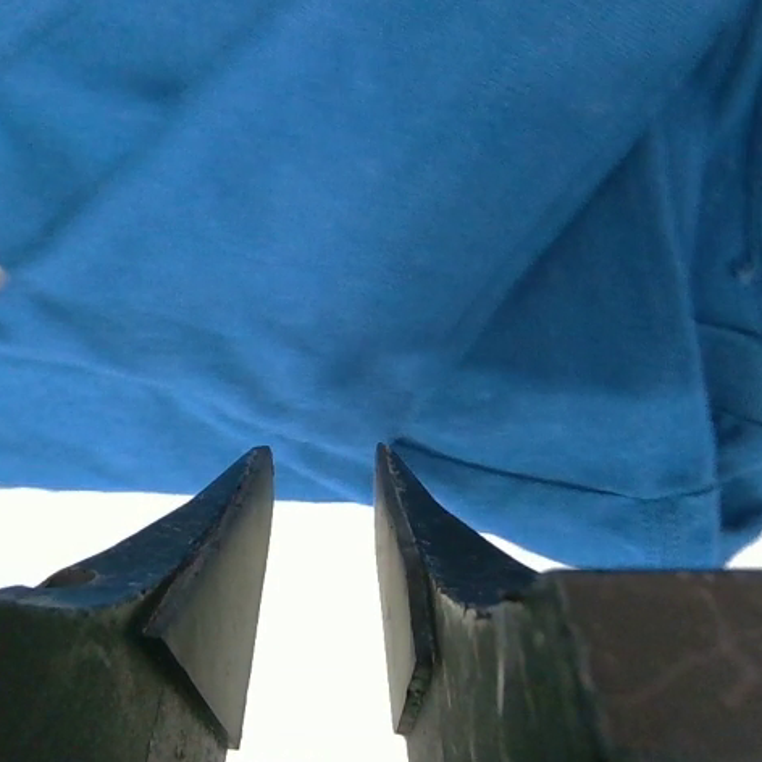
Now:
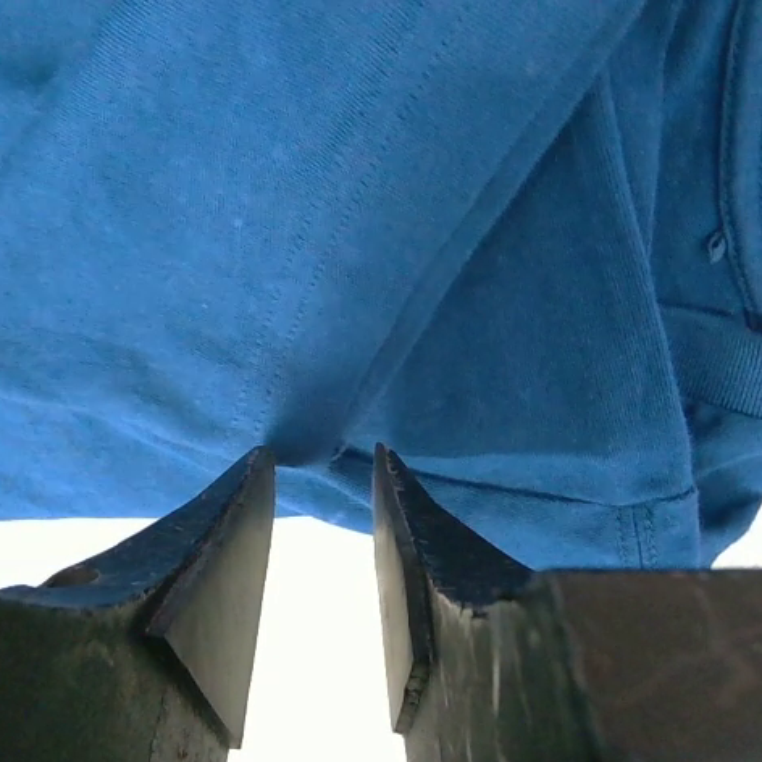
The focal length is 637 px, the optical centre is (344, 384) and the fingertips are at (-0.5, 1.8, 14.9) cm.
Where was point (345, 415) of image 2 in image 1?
[401, 402]
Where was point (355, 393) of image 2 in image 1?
[414, 383]
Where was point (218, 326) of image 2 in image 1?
[296, 316]
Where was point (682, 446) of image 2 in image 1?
[706, 446]
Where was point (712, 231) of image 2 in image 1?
[742, 258]
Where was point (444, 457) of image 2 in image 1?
[486, 448]
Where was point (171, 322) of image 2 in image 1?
[254, 310]
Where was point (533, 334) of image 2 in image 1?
[577, 339]
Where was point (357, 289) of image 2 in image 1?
[426, 290]
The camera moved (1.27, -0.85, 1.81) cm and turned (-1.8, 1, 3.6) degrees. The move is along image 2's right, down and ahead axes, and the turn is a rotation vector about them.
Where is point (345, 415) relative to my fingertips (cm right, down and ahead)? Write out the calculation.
Match in image 1: (401, 402)
Lens distortion: small
Corrected for the turn = (401, 402) rotated by (1.8, -1, -3.6) degrees = (390, 379)
Shift in x = 390 − 345 = 45 px
Pixels from centre = 390 − 344 = 46 px
Depth = (focal length × move right − pixels from centre × move ahead) / shift = (637 × 1.27 − 46 × 1.81) / 45 = (808.99 − 83.26) / 45 = 725.73 / 45 = 16.1 cm
Right of the camera = (x − centre x) × depth / focal length = (345 − 344) × 16.1 / 637 = 0.0 cm
Down from the camera = (y − centre y) × depth / focal length = (415 − 384) × 16.1 / 637 = 0.8 cm
Offset = (right, down, depth) − fingertips = (0.0, 0.8, 16.1) − (-0.5, 1.8, 14.9) = (0.5, -1.0, 1.2) cm
Between the fingers? no
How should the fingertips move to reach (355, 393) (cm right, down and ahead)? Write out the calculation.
Match in image 1: (414, 383)
Lens distortion: small
Corrected for the turn = (414, 383) rotated by (1.8, -1, -3.6) degrees = (402, 359)
Shift in x = 402 − 355 = 47 px
Pixels from centre = 402 − 344 = 58 px
Depth = (focal length × move right − pixels from centre × move ahead) / shift = (637 × 1.27 − 58 × 1.81) / 47 = (808.99 − 104.98) / 47 = 704.01 / 47 = 15.0 cm
Right of the camera = (x − centre x) × depth / focal length = (355 − 344) × 15.0 / 637 = 0.3 cm
Down from the camera = (y − centre y) × depth / focal length = (393 − 384) × 15.0 / 637 = 0.2 cm
Offset = (right, down, depth) − fingertips = (0.3, 0.2, 15.0) − (-0.5, 1.8, 14.9) = (0.8, -1.6, 0.1) cm
Between the fingers? maybe
